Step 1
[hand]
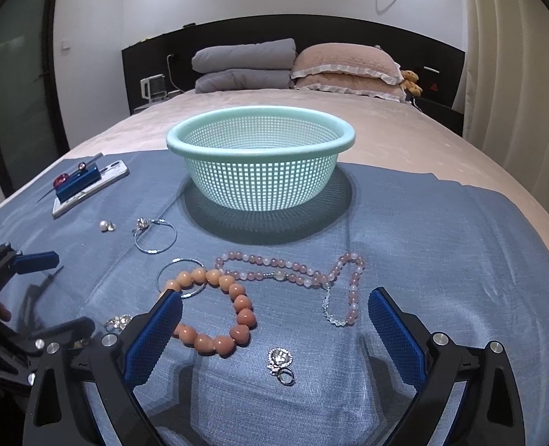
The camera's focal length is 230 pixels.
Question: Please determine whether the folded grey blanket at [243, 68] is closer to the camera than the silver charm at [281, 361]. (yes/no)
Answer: No.

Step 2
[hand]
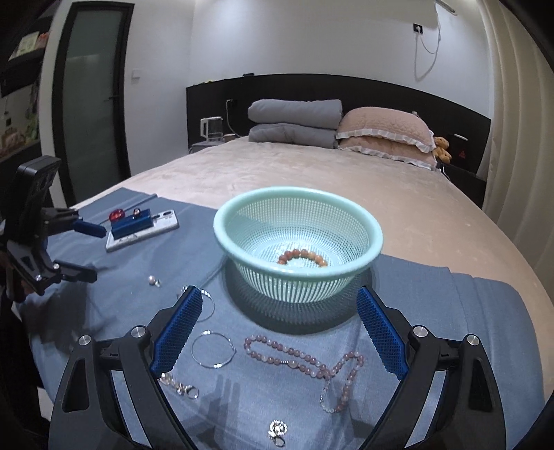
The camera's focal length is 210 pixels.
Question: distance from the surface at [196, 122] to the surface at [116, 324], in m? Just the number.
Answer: 2.221

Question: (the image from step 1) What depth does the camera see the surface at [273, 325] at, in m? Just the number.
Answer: 0.140

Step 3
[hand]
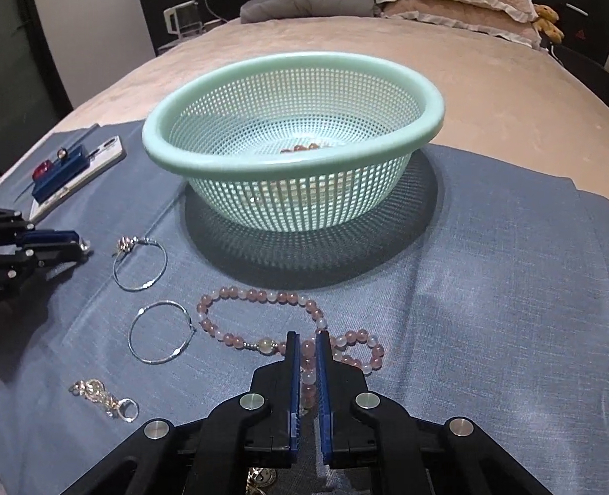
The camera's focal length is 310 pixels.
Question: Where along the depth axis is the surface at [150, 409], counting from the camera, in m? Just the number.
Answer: 0.131

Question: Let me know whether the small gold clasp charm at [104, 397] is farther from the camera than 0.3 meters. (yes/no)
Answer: No.

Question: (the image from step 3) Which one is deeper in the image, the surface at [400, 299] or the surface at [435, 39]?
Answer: surface at [435, 39]

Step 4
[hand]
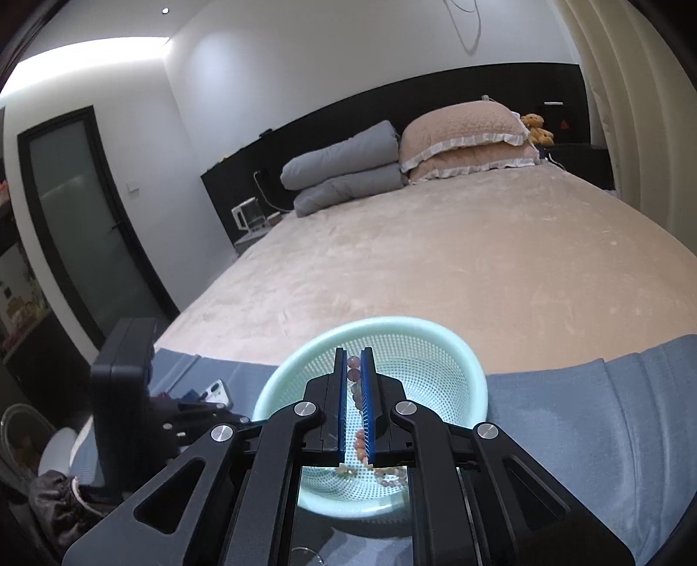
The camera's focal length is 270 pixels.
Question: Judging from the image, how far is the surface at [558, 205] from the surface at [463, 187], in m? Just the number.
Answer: 0.415

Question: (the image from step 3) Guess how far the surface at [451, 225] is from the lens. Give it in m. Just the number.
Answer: 0.193

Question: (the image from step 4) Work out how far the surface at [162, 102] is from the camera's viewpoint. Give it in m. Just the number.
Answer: 1.433

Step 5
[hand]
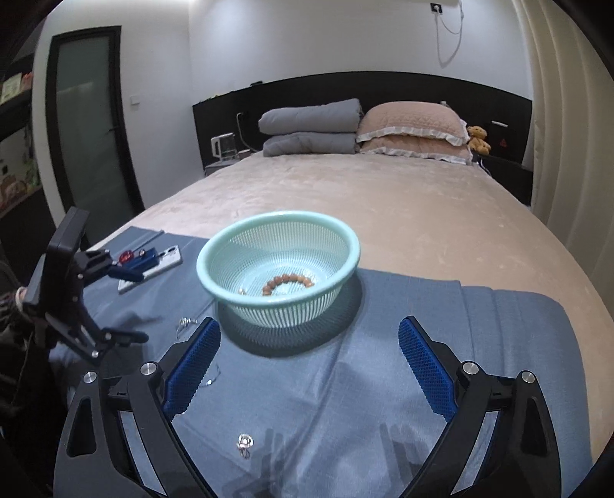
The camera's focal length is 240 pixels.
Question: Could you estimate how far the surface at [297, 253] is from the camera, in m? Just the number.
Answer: 0.387

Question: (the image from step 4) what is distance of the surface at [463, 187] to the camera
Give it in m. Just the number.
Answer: 0.872

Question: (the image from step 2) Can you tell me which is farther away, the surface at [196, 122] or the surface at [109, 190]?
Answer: surface at [196, 122]

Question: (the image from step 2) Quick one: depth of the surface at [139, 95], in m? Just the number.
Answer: 1.297

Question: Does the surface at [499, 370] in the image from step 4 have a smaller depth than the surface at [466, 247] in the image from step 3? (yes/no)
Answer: No.

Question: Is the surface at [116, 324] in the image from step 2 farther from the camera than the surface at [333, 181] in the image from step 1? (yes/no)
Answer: No.

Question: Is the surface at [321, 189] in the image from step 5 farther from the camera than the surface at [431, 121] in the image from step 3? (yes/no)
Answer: Yes.

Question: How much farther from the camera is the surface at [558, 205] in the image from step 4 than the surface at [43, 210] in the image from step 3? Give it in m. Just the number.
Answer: 0.231

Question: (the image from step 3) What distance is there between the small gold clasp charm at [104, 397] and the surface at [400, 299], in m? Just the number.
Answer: 0.181

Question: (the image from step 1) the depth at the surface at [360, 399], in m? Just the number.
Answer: 0.096

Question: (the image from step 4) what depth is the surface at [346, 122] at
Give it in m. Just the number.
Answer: 1.394

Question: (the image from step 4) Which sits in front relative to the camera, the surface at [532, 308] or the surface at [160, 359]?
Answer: surface at [532, 308]

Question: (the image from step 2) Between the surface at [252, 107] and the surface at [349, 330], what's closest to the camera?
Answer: surface at [349, 330]

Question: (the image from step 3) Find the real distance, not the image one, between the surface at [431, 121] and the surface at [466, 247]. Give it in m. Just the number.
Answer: 0.084

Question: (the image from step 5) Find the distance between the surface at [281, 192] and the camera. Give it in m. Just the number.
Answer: 0.692

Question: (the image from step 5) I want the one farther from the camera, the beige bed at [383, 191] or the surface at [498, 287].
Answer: beige bed at [383, 191]

